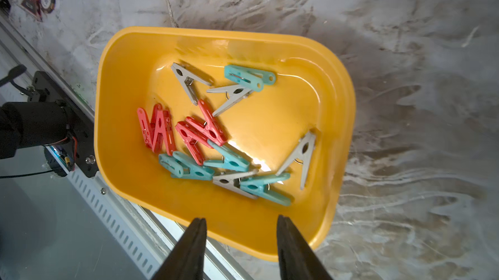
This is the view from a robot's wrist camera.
lateral correction for the grey clothespin at (185, 76)	Left
closer object to fingertips the teal clothespin at (243, 75) vs the red clothespin at (157, 131)	The teal clothespin
TCP vertical move in camera frame for the grey clothespin at (185, 76)	Up
the grey clothespin at (185, 76) axial distance ahead of gripper	16.0 cm
